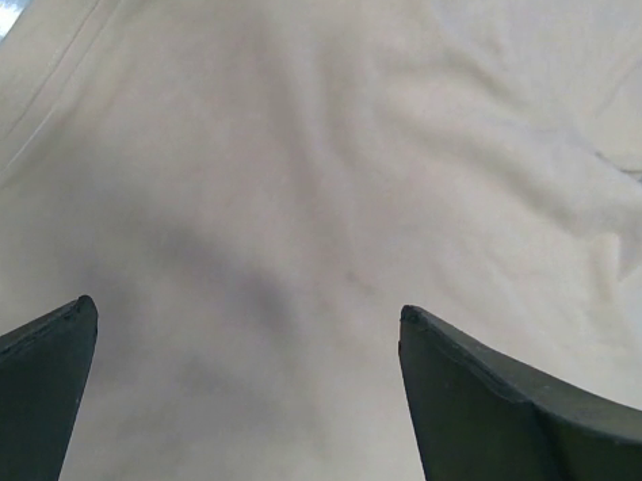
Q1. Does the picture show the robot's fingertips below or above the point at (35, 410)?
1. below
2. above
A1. 2

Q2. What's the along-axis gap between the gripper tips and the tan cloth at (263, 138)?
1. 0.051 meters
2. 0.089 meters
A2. 2

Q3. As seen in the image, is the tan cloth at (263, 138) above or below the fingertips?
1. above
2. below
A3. 1

